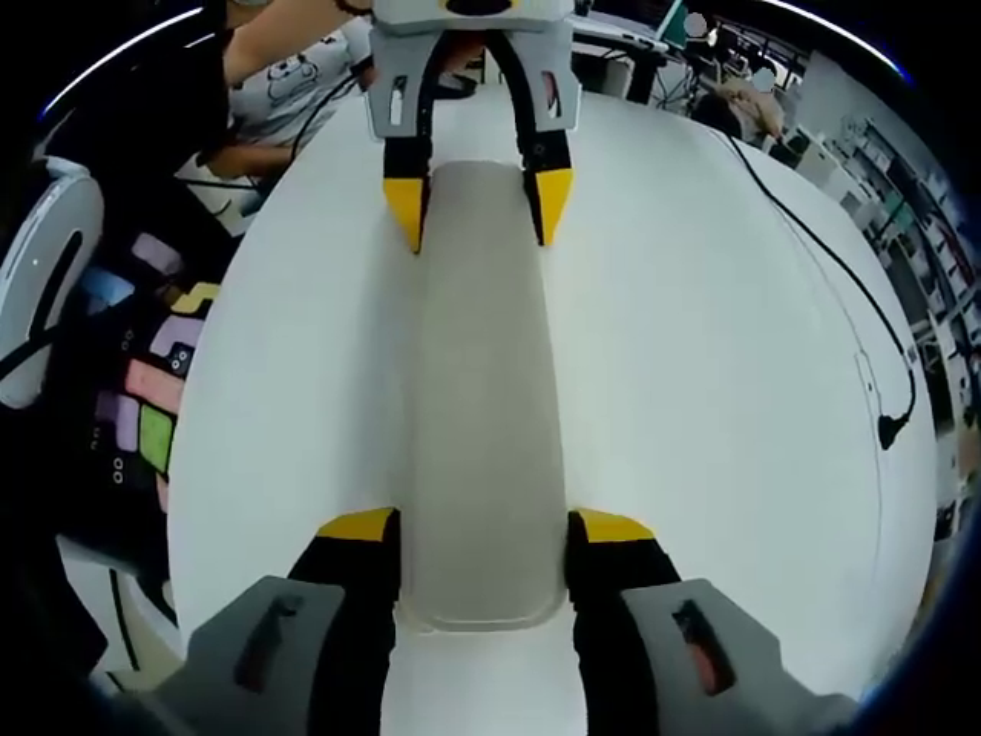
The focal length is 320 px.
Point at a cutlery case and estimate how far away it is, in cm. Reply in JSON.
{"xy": [472, 382], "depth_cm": 11.1}
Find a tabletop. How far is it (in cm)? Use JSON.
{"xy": [692, 382], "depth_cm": 14.7}
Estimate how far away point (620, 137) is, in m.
0.266
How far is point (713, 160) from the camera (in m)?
0.275
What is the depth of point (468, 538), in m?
0.091
